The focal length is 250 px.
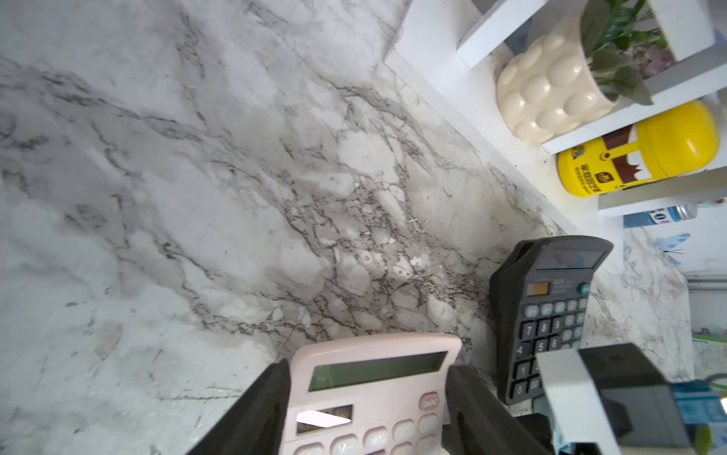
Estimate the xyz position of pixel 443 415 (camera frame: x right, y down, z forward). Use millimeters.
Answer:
(52, 115, 171)

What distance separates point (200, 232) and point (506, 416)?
168mm

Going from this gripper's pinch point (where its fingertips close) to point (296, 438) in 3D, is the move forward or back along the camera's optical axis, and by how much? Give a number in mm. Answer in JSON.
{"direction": "forward", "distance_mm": 31}

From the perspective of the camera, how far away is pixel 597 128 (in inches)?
11.22

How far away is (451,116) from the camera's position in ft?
0.869

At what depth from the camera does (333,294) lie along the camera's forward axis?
0.187 m

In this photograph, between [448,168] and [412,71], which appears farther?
[448,168]

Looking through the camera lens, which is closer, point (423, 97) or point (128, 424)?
point (128, 424)

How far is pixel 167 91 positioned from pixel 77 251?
0.316ft

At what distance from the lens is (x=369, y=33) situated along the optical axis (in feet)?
0.781

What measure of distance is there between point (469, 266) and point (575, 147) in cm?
21.5

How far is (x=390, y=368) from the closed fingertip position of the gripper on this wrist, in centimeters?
5.8

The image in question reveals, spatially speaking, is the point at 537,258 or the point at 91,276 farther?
the point at 537,258

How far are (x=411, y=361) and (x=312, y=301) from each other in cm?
7.4

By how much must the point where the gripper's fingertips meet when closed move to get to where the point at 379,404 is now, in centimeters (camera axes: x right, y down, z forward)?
(0.7, 4.2, 5.1)

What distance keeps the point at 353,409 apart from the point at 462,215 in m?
0.195

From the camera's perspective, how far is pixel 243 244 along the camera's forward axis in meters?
0.164

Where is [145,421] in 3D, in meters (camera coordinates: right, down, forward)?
(-0.114, 0.091, 0.130)

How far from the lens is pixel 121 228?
13.7 centimetres

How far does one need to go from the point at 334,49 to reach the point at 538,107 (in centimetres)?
21.0

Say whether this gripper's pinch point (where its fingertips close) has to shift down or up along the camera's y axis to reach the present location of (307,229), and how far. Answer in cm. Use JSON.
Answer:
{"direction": "up", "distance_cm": 5.2}

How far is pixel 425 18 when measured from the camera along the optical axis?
0.831ft

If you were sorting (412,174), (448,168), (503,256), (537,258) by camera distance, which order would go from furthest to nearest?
1. (503,256)
2. (448,168)
3. (412,174)
4. (537,258)

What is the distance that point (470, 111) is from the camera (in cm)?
26.8

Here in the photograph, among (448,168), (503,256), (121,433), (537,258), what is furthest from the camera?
(503,256)

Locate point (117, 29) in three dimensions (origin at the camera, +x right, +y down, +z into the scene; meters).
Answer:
(-0.145, -0.111, 0.148)

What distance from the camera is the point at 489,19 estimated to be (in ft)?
0.774
